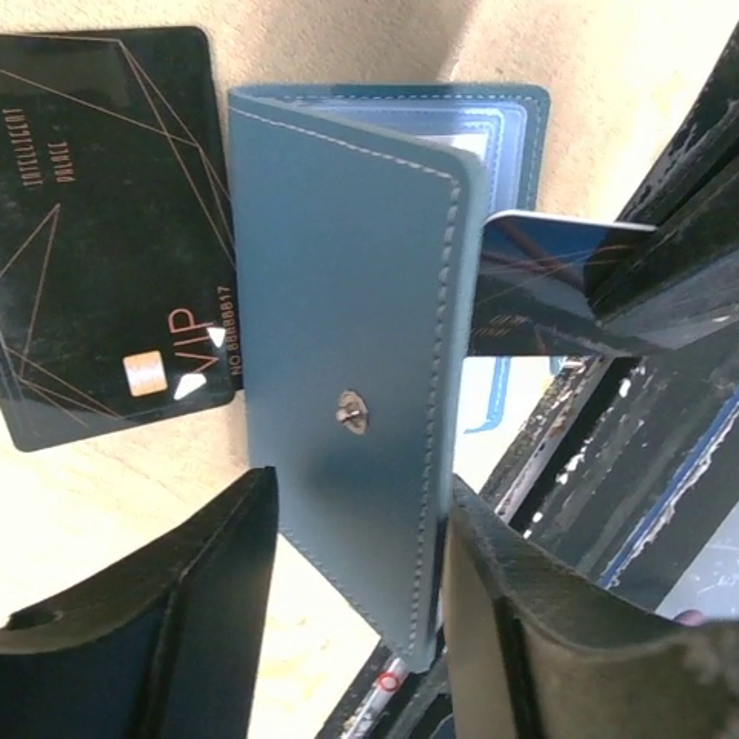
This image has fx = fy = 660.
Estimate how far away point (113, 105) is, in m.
0.133
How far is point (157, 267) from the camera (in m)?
0.152
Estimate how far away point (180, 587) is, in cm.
8.3
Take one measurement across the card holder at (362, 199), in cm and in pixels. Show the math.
Actual span: about 12.5 cm
Edges: (387, 88), (387, 642)
Span in pixels = 642 - 88 = 554 px
